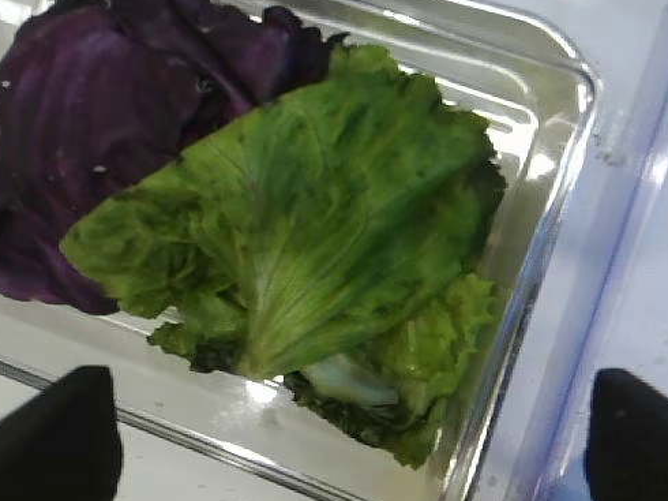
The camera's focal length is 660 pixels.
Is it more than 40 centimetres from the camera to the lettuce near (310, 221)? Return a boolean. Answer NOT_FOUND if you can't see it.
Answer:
false
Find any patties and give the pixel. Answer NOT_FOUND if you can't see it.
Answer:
NOT_FOUND
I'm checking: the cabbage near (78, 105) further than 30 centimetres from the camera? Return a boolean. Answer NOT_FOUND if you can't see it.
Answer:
false
